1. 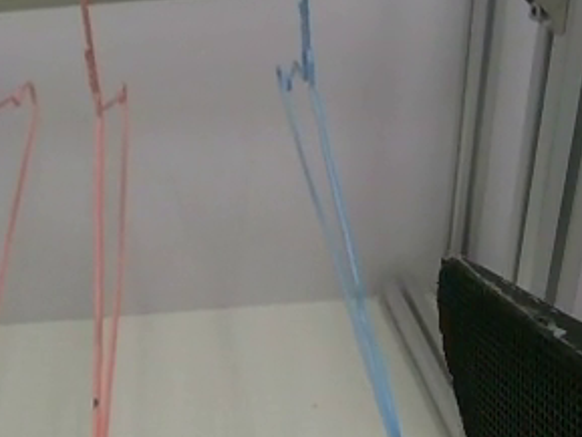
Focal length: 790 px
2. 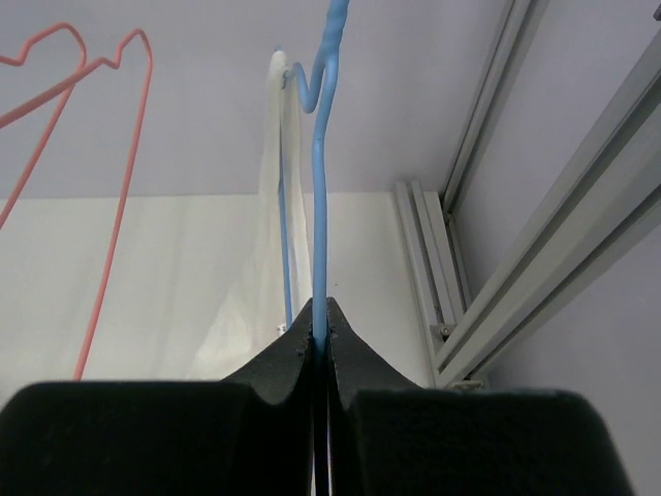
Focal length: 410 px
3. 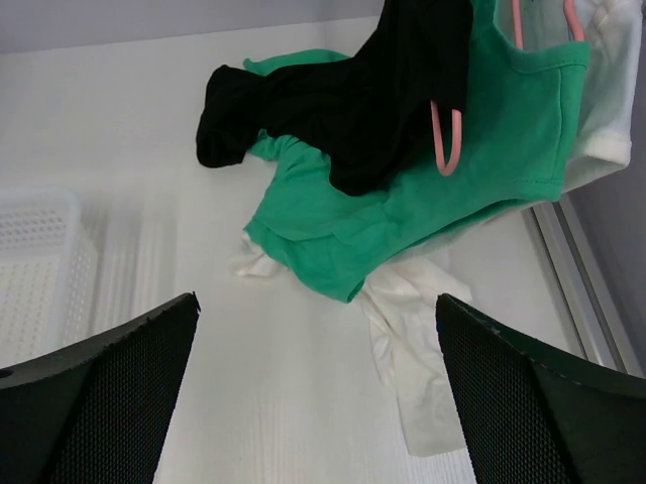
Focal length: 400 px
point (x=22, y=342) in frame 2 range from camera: 54.3 cm
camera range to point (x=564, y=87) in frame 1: 50.0 cm
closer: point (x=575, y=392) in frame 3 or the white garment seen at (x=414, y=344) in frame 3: point (x=575, y=392) in frame 3
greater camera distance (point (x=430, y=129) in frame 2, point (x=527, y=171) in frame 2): point (x=430, y=129) in frame 2
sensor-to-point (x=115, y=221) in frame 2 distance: 64.6 cm
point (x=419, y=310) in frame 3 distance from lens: 41.5 cm
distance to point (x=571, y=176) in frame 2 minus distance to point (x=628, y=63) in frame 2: -7.8 cm
